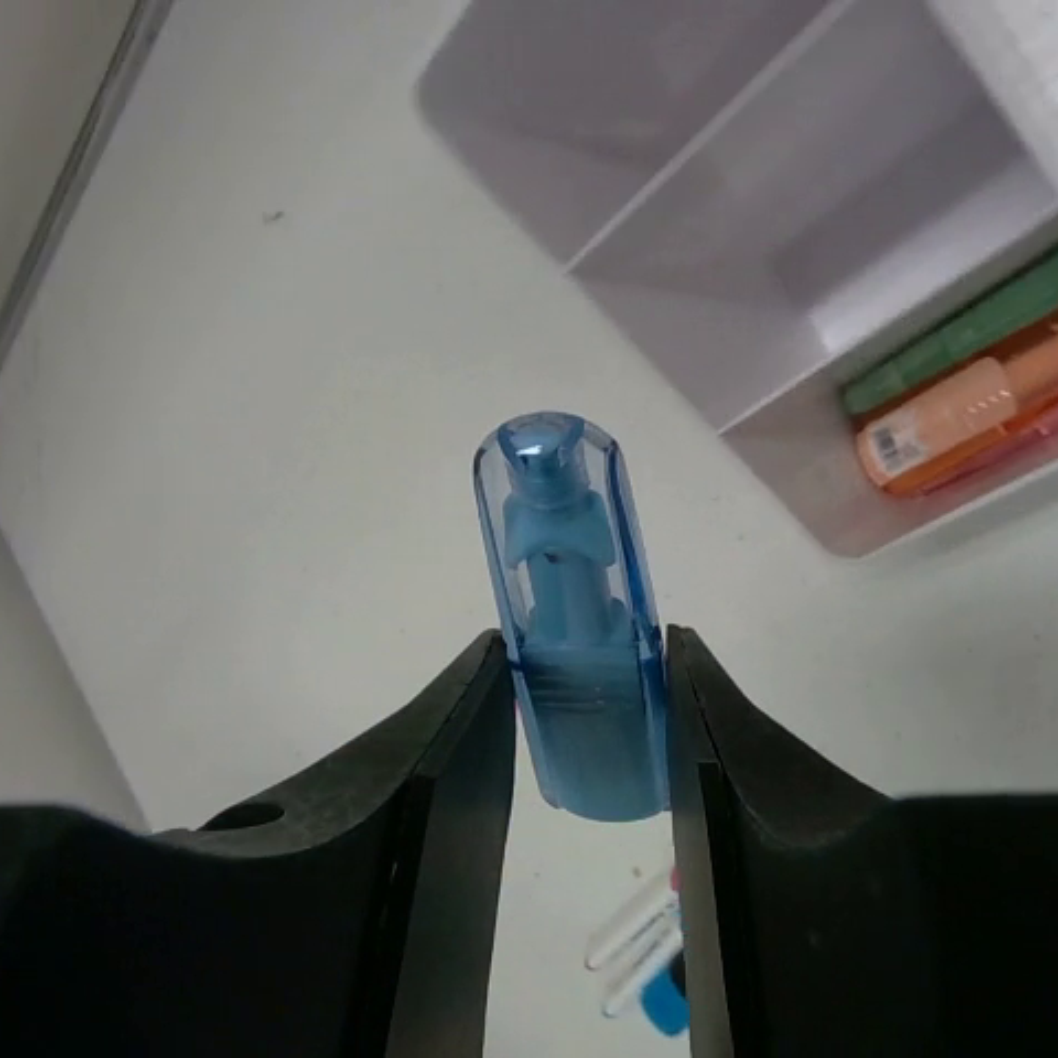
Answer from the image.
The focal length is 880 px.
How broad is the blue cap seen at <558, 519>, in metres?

0.024 metres

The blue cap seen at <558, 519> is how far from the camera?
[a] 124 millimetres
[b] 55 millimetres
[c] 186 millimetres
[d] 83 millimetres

a

